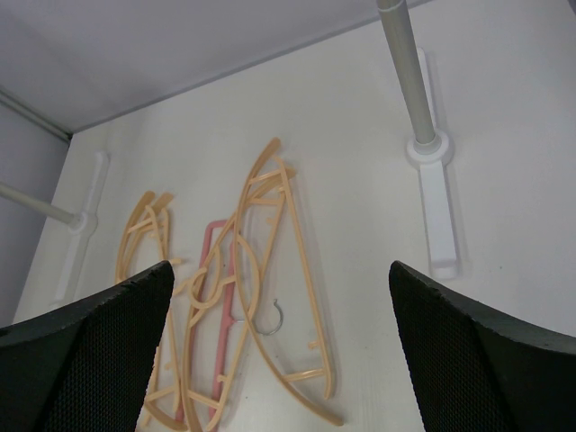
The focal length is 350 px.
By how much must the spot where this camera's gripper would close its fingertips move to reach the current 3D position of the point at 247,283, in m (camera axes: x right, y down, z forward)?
(-0.060, 0.081, 0.400)

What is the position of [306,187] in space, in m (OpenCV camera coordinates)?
(0.030, -0.051, 0.575)

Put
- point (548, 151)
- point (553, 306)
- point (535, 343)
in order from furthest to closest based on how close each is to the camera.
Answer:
1. point (548, 151)
2. point (553, 306)
3. point (535, 343)

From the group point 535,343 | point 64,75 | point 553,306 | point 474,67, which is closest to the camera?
point 535,343

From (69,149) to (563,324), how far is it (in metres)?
1.098

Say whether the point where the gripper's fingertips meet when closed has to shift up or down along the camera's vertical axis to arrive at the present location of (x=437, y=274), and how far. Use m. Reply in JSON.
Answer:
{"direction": "down", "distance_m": 0.047}

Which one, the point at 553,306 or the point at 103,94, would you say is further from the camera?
the point at 103,94

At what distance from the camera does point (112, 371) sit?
9.7cm

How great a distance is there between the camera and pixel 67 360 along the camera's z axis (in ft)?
0.253

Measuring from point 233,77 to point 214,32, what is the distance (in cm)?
9.5

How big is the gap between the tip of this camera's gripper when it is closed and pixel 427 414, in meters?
0.074

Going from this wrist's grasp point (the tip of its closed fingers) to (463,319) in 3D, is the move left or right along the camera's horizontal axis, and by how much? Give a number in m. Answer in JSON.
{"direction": "right", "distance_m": 0.048}

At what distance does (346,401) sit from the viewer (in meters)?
0.425

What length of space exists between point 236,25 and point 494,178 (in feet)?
1.846

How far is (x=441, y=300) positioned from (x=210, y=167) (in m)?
0.630

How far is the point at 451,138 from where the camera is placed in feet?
1.657

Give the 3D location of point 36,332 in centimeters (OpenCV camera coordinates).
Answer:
(-5.5, 2.5, 7.6)

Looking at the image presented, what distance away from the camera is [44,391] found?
7.0 cm

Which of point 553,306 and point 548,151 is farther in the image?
point 548,151

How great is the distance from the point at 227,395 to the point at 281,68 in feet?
1.974

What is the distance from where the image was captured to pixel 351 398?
42.5cm

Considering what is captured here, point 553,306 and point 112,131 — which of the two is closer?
point 553,306

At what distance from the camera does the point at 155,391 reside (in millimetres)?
537

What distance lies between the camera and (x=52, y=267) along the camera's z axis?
0.768 m

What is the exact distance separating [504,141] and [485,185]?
0.070 metres

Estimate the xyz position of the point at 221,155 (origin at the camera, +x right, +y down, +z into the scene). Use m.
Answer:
(-0.129, -0.124, 0.688)

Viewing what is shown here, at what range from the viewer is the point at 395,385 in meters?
0.411
